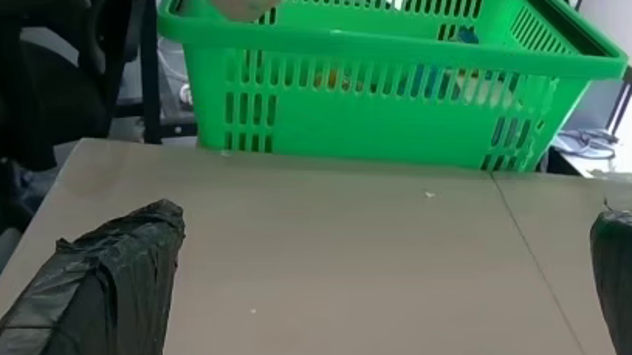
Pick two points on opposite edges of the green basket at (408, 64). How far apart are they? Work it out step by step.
Real size ≈ 38.4 cm
Opposite edges: (164, 37), (589, 84)
Apparent size = √((589 − 164)² + (84 − 37)²) = 428 px
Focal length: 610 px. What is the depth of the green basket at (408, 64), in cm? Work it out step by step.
Distance from the camera = focal length × real size ÷ apparent size = 610 × 38.4 ÷ 428 = 54.7 cm
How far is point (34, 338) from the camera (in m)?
0.061
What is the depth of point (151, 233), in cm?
8.9
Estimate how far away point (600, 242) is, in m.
0.099
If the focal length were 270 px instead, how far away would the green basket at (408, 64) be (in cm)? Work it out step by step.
Distance from the camera = focal length × real size ÷ apparent size = 270 × 38.4 ÷ 428 = 24.2 cm
